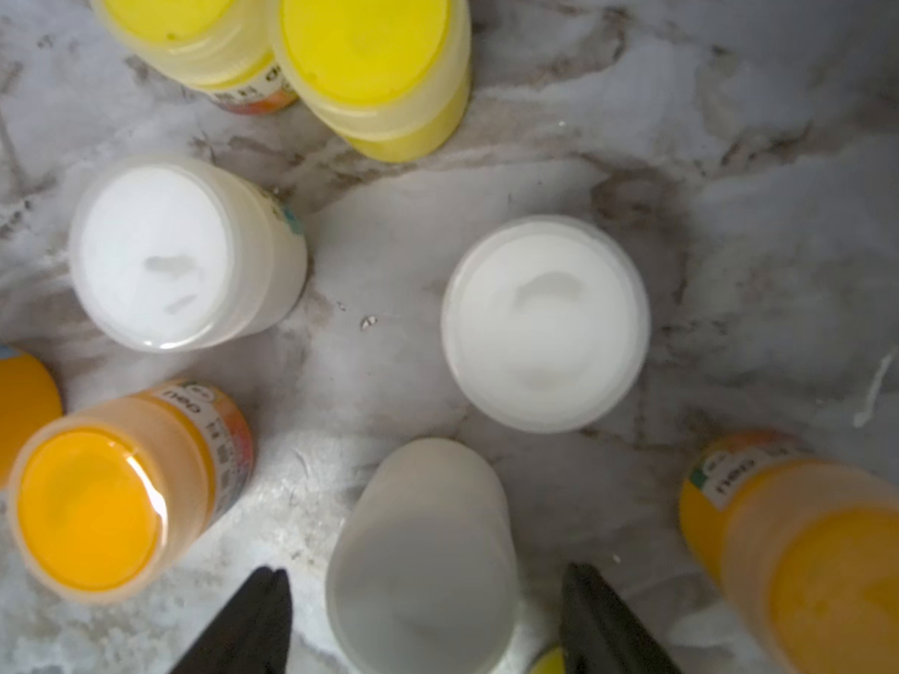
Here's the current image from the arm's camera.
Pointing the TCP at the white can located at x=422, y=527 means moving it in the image up.
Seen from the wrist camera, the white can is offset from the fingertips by 0.1cm to the left.
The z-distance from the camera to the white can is 8.7cm.
